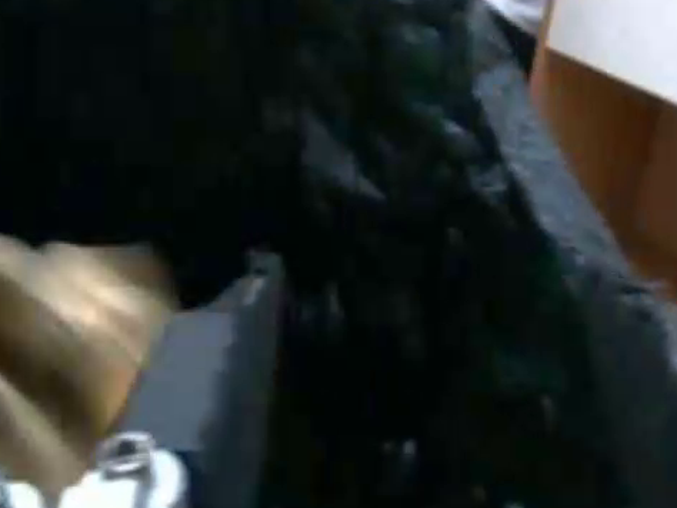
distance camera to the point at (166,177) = 8.1in
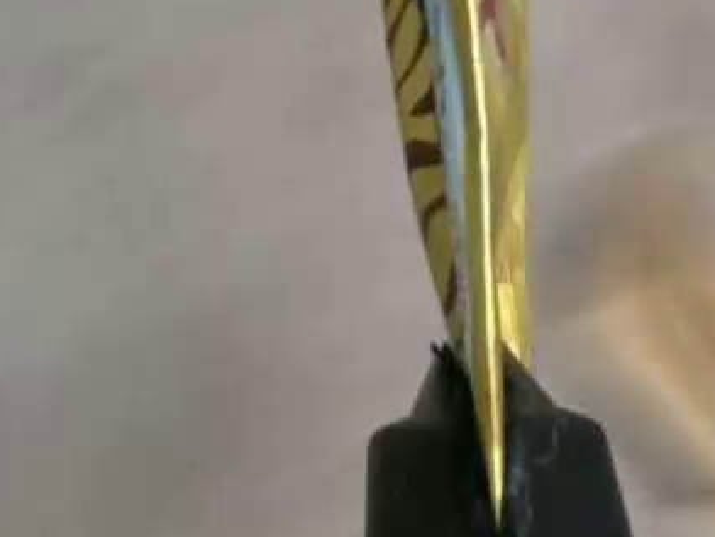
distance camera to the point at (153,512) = 9.9in
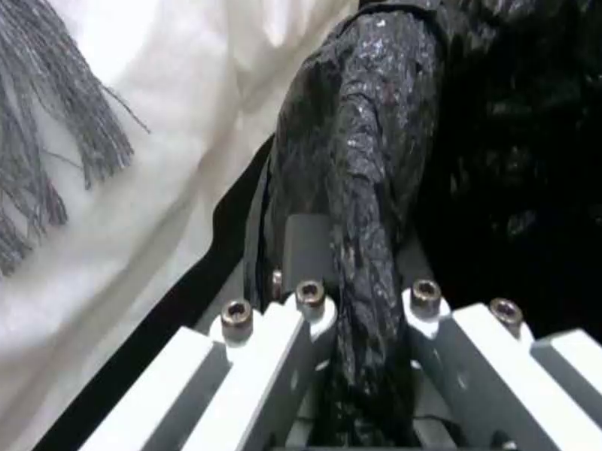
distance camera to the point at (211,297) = 14.9in
